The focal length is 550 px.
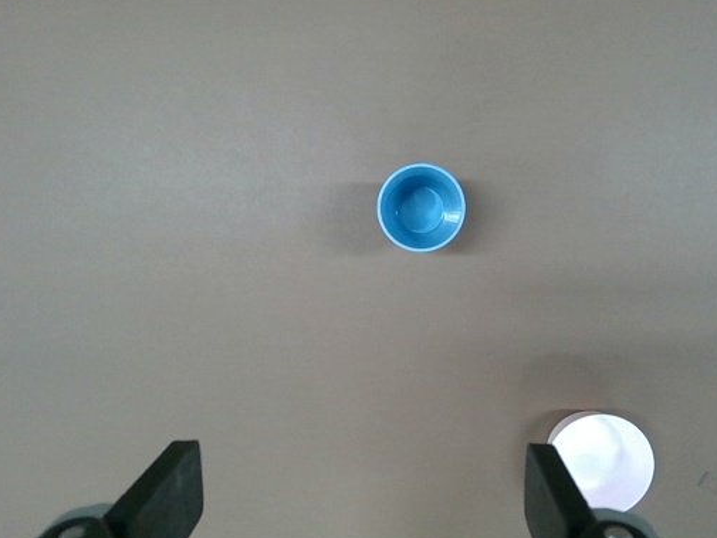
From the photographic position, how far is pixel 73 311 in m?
0.67

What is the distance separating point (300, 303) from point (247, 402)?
0.445 ft

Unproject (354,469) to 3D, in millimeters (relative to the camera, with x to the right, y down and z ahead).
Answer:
(-4, 238, 655)

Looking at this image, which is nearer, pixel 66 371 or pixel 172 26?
pixel 172 26

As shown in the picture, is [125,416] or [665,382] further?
[125,416]

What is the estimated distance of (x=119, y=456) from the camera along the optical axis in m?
0.68

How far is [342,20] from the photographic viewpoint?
2.006 ft

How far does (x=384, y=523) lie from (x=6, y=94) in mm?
666

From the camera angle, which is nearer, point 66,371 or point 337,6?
point 337,6

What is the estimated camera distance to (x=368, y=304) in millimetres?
636

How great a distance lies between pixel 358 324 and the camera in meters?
0.64

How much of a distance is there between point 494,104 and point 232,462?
518mm

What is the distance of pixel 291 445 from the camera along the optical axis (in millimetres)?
660

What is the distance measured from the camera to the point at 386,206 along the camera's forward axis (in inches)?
22.52

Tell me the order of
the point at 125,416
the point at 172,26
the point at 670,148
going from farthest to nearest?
the point at 125,416 > the point at 172,26 > the point at 670,148

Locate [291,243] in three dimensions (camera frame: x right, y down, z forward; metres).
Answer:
(-0.076, -0.029, 0.638)

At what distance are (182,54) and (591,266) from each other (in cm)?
52.1

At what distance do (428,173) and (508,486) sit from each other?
1.245ft

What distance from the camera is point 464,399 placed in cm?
63.5

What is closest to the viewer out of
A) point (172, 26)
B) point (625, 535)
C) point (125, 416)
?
point (625, 535)

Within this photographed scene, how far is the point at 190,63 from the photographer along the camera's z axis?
0.63m

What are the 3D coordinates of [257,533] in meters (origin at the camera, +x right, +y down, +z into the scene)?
(-0.122, 0.321, 0.675)

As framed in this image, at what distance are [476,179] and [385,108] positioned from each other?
0.13m
